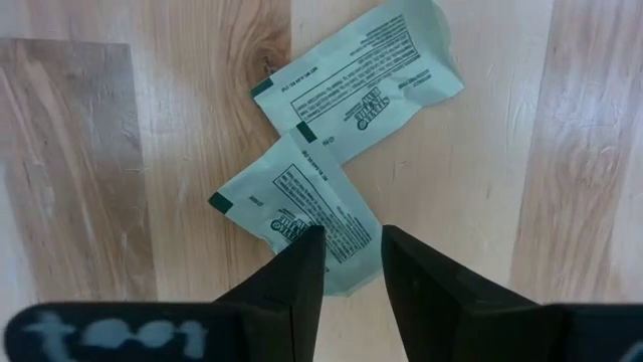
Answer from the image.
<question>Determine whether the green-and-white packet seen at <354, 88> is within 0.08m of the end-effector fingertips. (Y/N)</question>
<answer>Y</answer>
